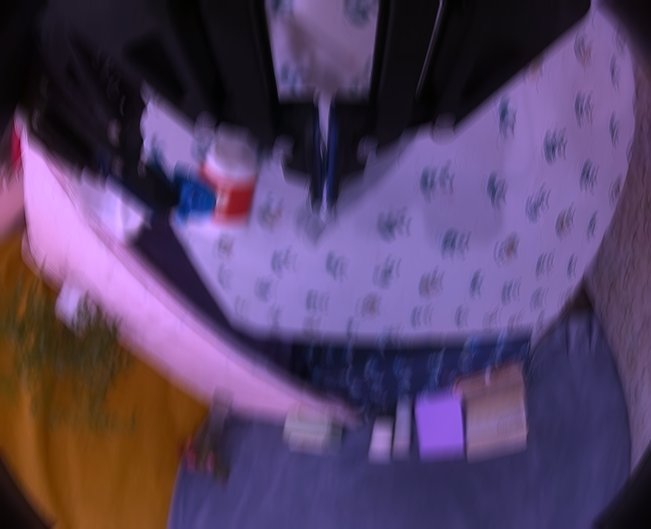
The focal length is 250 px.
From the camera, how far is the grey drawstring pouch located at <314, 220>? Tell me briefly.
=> Depth: 13.1 cm.
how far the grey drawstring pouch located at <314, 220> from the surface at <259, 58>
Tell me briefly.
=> My estimate is 9.3 cm.
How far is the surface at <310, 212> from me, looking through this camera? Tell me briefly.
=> The camera is 13.0 cm from the surface at <310, 212>.
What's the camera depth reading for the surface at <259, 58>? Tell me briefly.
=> Around 4.2 cm.
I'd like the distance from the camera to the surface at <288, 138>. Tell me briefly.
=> Roughly 7.2 cm.
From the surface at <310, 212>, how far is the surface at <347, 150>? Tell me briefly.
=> Roughly 5.3 cm.
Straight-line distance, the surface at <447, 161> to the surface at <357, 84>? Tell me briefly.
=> 11.2 cm
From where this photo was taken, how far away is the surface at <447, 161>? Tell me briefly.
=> About 20.7 cm from the camera.
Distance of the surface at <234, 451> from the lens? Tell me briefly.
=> Approximately 89.2 cm.
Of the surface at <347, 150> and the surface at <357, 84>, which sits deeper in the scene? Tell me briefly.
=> It would be the surface at <357, 84>.
